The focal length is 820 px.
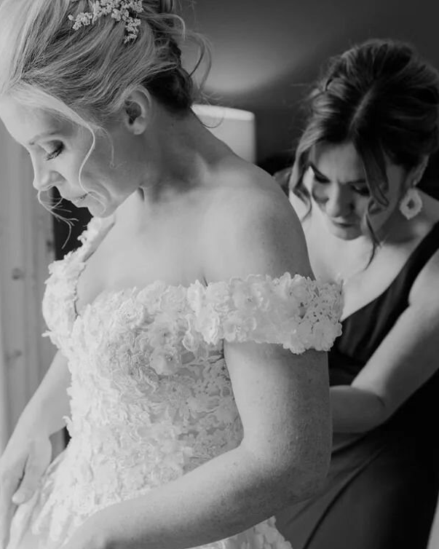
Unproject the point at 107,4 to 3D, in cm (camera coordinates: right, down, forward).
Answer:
(-12, -28, 86)

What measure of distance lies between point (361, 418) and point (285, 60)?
2.39 metres

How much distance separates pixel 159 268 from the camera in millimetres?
900

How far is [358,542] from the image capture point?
1.52 m

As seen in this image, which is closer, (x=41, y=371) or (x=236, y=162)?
(x=236, y=162)

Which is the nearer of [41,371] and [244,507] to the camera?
[244,507]

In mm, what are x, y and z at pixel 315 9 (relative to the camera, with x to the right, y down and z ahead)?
(401, -1105, 3446)

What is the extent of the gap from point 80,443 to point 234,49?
8.73 ft

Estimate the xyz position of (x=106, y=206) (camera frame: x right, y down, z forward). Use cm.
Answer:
(-13, -8, 92)

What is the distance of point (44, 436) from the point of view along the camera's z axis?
1.13 meters

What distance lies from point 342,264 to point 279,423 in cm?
95

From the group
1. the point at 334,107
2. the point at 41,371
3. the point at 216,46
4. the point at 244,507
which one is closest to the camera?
the point at 244,507

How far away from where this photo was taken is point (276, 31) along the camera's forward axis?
343 centimetres

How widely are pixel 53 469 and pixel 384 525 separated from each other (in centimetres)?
70

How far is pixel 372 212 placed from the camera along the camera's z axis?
1512 millimetres

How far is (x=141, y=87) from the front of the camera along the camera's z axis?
34.2 inches

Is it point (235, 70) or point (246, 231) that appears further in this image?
point (235, 70)

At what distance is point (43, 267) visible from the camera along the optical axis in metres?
1.86

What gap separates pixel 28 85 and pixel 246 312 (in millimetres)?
317

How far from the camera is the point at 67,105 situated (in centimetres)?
84

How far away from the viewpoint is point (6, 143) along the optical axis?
5.50 feet

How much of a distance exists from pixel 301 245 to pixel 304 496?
0.83ft

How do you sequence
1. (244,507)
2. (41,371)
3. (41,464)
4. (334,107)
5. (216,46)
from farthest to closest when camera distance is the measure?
(216,46), (41,371), (334,107), (41,464), (244,507)
